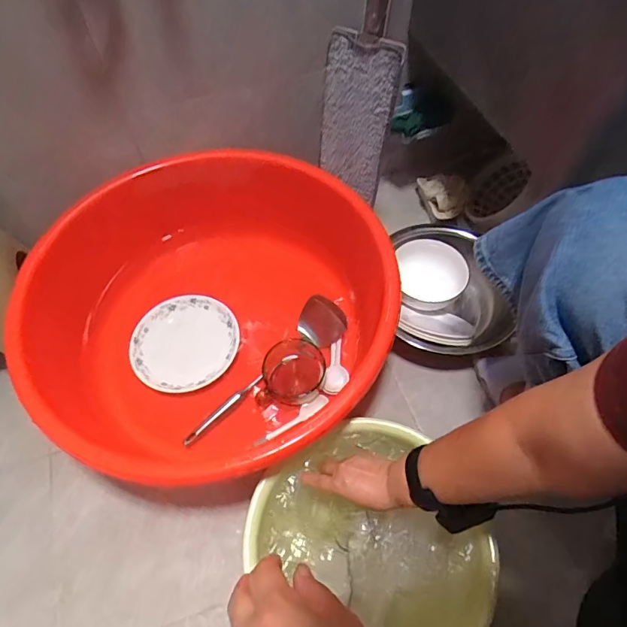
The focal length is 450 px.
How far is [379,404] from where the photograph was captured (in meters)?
0.788

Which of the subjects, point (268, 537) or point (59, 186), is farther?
point (59, 186)

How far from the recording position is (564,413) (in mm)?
335

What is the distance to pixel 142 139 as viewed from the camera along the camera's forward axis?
83.4 centimetres

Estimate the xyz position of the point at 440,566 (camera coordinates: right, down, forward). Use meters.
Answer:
(0.168, 0.336, 0.594)

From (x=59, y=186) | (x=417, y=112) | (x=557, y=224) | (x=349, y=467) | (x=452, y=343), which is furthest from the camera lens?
(x=417, y=112)

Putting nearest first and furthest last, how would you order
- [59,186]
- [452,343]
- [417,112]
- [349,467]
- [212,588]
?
1. [349,467]
2. [212,588]
3. [452,343]
4. [59,186]
5. [417,112]

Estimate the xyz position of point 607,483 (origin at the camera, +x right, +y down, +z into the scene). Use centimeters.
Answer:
(21.9, 12.6, 33.2)

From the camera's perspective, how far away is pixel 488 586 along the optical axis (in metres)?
0.548

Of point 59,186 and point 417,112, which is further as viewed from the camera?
point 417,112

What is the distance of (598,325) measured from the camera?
0.436 m

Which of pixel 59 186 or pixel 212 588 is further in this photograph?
pixel 59 186

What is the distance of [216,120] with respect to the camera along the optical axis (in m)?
0.939

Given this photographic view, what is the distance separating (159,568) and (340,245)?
0.613 m

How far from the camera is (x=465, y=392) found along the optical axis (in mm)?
808

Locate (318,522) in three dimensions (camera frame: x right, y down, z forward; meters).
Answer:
(0.007, 0.309, 0.661)

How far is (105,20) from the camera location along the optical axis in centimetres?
63.9

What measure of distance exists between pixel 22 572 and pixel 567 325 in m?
0.824

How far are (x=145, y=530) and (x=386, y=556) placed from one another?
0.377 metres

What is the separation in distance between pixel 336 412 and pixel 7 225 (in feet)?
2.488

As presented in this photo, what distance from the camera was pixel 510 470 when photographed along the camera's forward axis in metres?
0.390

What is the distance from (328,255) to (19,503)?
67.7cm

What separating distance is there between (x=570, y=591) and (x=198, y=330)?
753 mm
